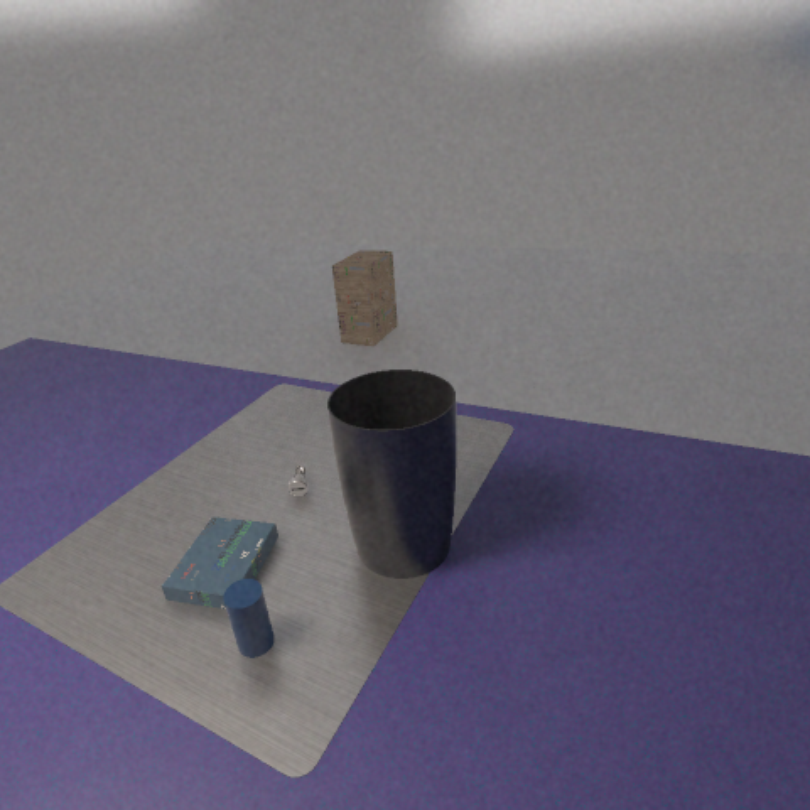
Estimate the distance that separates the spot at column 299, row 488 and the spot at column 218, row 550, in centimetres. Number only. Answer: 11
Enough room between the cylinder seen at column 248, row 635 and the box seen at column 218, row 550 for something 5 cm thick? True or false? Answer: false
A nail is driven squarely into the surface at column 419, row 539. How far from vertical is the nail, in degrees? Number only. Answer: 85
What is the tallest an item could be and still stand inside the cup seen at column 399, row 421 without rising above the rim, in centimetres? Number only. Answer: 14
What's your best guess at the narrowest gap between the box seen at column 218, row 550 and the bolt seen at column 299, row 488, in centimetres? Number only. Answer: 5
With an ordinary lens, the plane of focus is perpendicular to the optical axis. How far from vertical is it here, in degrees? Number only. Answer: 29
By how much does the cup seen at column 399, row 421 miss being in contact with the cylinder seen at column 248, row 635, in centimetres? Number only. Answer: 8
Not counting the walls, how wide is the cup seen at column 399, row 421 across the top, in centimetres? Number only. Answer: 9
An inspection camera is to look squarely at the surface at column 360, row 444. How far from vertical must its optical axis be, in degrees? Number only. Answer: 90
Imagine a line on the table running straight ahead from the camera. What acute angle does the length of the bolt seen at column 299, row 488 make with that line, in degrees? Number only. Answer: 3
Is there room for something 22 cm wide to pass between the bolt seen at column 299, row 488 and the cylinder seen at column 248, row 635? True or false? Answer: false
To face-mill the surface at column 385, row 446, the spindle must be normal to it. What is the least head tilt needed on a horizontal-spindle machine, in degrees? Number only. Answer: 0
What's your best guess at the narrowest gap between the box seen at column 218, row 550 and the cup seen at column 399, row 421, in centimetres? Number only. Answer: 7
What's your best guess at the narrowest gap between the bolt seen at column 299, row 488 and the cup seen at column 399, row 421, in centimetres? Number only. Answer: 7
